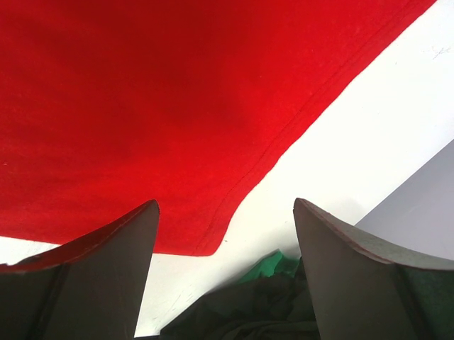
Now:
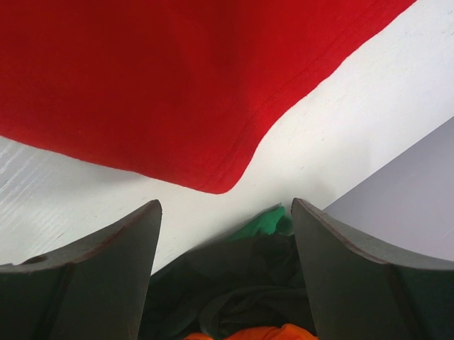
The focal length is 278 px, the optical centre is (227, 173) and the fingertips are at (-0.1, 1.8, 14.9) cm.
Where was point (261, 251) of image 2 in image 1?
[263, 291]
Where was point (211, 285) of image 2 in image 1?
[225, 322]
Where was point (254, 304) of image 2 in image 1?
[259, 336]
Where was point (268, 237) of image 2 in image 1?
[268, 279]
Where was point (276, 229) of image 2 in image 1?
[275, 272]
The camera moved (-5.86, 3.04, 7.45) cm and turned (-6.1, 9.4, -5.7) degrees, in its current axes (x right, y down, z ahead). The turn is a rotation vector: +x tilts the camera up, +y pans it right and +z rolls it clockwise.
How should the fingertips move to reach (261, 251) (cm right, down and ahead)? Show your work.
Match in image 1: (263, 291)
Lens distortion: small
With the camera's turn undone = (263, 291) rotated by (6.1, -9.4, 5.7) degrees = (207, 258)
Parallax in x = 207 - 261 = -54 px
Pixels from centre = 207 - 227 = -20 px
Depth = (focal length * move right - pixels from centre * move ahead) / parallax = (278 * (-5.86) - (-20) * 7.45) / (-54) = (-1629.08 - (-149)) / (-54) = -1480.08 / (-54) = 27.4 cm
Right of the camera = (x - centre x) * depth / focal length = (261 - 227) * 27.4 / 278 = 3.4 cm
Down from the camera = (y - centre y) * depth / focal length = (251 - 173) * 27.4 / 278 = 7.7 cm
From the fingertips = (right, down, depth) - fingertips = (3.4, 7.7, 27.4) - (-0.1, 1.8, 14.9) = (3.5, 5.9, 12.5) cm
Between the fingers? no
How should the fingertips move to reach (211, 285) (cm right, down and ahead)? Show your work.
Match in image 1: (225, 322)
Lens distortion: small
With the camera's turn undone = (225, 322) rotated by (6.1, -9.4, 5.7) degrees = (167, 285)
Parallax in x = 167 - 211 = -44 px
Pixels from centre = 167 - 227 = -60 px
Depth = (focal length * move right - pixels from centre * move ahead) / parallax = (278 * (-5.86) - (-60) * 7.45) / (-44) = (-1629.08 - (-447)) / (-44) = -1182.08 / (-44) = 26.9 cm
Right of the camera = (x - centre x) * depth / focal length = (211 - 227) * 26.9 / 278 = -1.5 cm
Down from the camera = (y - centre y) * depth / focal length = (285 - 173) * 26.9 / 278 = 10.8 cm
From the fingertips = (right, down, depth) - fingertips = (-1.5, 10.8, 26.9) - (-0.1, 1.8, 14.9) = (-1.4, 9.0, 12.0) cm
Between the fingers? no
